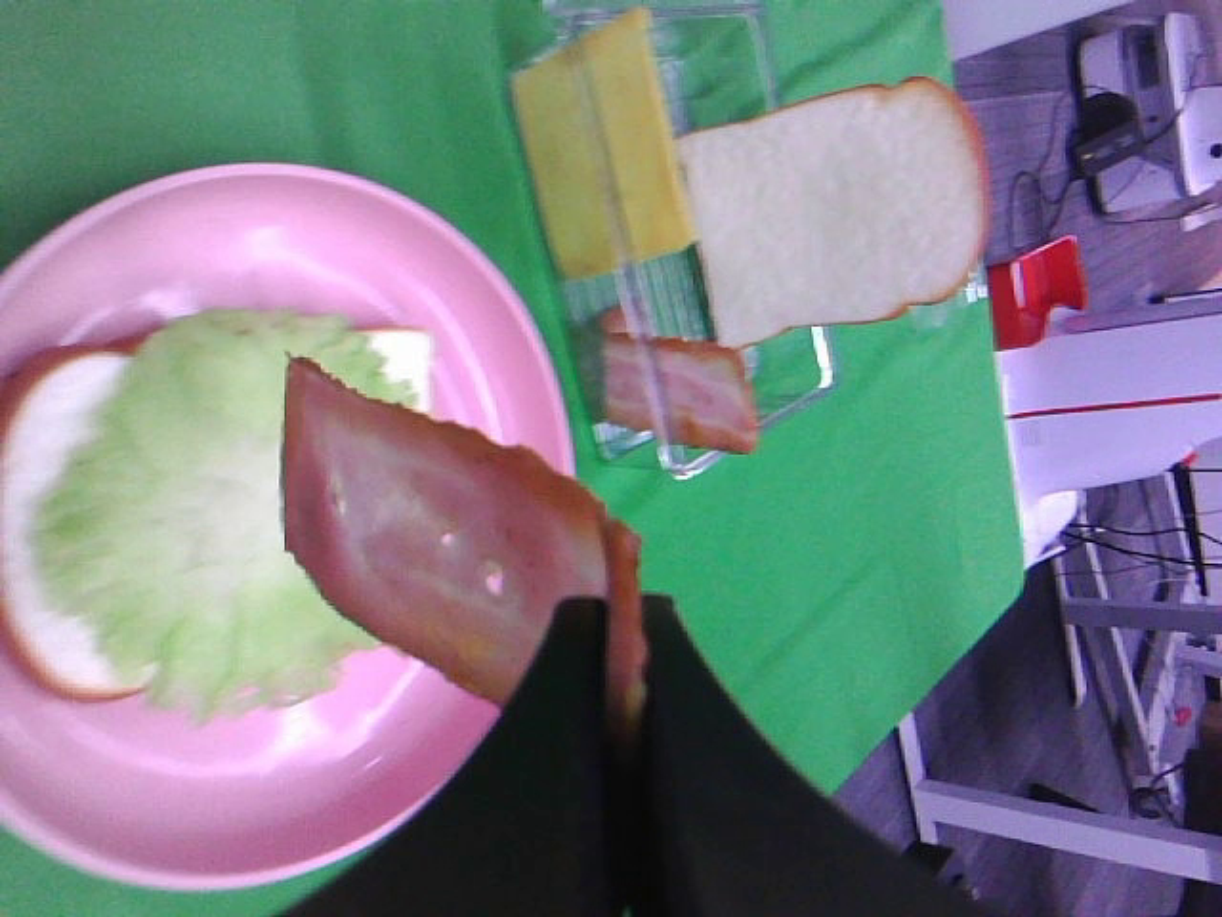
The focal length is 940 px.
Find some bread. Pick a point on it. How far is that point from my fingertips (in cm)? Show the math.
Where the fingertips would meet: at (607, 664), depth ≈ 12.1 cm
Bread: at (842, 201), depth ≈ 41.9 cm
Forward = object depth − fingertip depth = 41.9 − 12.1 = 29.8 cm
Right of the fingertips ≈ 10.4 cm
Down from the fingertips ≈ -12.7 cm
Total distance = √(forward² + right² + down²) = √(29.8² + 10.4² + (-12.7)²) = 34.0 cm
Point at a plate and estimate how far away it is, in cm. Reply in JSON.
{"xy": [138, 793], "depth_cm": 25.8}
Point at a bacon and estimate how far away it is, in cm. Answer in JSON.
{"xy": [701, 373], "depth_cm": 35.1}
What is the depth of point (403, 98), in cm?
35.3
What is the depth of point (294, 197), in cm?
28.8
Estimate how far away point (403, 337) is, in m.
0.315
